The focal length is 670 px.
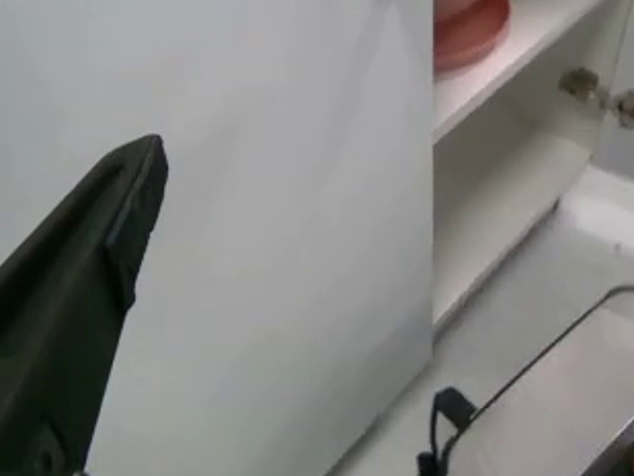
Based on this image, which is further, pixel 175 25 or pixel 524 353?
pixel 524 353

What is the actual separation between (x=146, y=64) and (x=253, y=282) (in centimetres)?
15.7

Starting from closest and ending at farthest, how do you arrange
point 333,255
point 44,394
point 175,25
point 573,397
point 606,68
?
point 44,394 < point 175,25 < point 333,255 < point 573,397 < point 606,68

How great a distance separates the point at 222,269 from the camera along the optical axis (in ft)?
1.189

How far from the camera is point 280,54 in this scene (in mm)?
312

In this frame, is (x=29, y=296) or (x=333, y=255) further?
(x=333, y=255)

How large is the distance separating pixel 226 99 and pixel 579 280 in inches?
27.65

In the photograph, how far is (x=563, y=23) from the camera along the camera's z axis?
0.606 m

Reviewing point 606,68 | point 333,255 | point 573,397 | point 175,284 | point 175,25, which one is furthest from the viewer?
point 606,68

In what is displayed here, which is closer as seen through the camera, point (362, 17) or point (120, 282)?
point (120, 282)

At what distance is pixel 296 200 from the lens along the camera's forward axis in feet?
1.239

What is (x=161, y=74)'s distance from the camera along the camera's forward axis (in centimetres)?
27.3

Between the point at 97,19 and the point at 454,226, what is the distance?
2.014 ft

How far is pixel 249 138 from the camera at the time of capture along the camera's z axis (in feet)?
1.069

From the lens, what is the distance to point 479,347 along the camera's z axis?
2.710 feet

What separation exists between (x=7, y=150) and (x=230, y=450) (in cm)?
28.8

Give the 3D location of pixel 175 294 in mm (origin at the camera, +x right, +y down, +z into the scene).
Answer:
(-70, 28, 347)

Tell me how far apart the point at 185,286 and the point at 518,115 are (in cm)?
66.9

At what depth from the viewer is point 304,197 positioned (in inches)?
15.09

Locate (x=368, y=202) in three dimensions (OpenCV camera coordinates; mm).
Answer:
(34, -24, 443)

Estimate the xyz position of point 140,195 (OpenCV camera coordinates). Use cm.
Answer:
(-3.0, -0.7, 11.7)

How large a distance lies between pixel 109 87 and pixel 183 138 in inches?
1.81

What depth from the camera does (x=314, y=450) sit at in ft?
1.909
